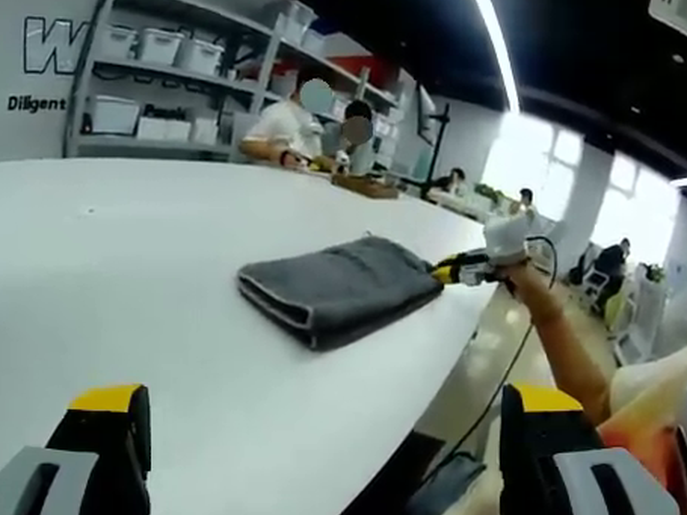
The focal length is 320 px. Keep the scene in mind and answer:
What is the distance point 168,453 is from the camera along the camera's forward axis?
15.7 cm

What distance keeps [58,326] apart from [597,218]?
6.701m

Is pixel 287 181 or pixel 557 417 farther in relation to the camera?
pixel 287 181

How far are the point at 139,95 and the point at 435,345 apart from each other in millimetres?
2943

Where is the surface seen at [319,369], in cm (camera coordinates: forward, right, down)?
(29.5, -2.2, 10.8)

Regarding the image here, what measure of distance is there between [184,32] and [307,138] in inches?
72.33

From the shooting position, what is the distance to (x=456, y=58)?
412.6cm

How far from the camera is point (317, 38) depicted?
9.144ft

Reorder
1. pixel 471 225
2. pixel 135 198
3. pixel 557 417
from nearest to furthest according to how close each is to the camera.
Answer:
pixel 557 417
pixel 135 198
pixel 471 225

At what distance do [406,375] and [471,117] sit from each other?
21.766ft

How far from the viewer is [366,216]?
1019 mm

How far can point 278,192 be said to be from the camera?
1.021 meters

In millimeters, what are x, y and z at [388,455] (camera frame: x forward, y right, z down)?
(216, 38, 155)

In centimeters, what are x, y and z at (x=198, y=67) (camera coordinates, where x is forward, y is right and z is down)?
(190.1, -106.1, -142.0)

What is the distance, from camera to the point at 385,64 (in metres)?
4.650

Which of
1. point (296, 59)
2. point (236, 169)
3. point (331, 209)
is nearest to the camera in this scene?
point (331, 209)

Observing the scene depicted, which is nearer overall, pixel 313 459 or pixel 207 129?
pixel 313 459

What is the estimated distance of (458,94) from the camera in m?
5.675

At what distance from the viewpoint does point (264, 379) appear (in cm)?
25.9

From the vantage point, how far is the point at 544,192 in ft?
16.806

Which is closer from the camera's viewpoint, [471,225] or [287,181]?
[287,181]

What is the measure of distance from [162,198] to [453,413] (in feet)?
5.412

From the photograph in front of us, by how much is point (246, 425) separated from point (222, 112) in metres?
3.280
